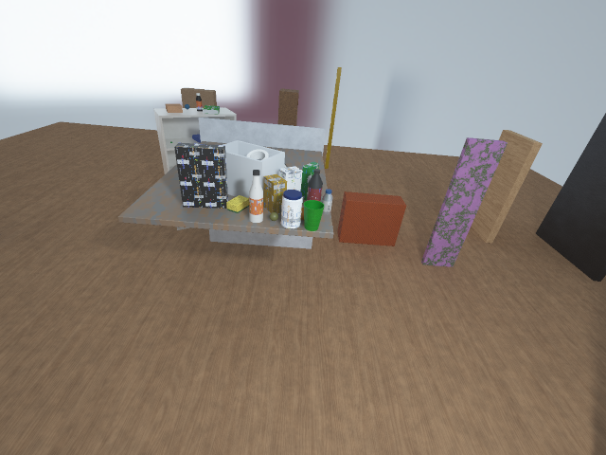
Identify the one closer to the camera: the box @ (202, 174) or pixel (28, 392).
the box @ (202, 174)
Let me check the distance from the box @ (202, 174) to the sponge @ (238, 204).
20 cm
Between pixel (317, 396) and pixel (28, 392), what's the distance?
148 cm
What's the z-distance of pixel (234, 176) from the camera?
146 cm
Pixel (285, 273) vs the jar @ (292, 209): is the first one farther from the camera? Write 1 for yes and 0 for no.
1
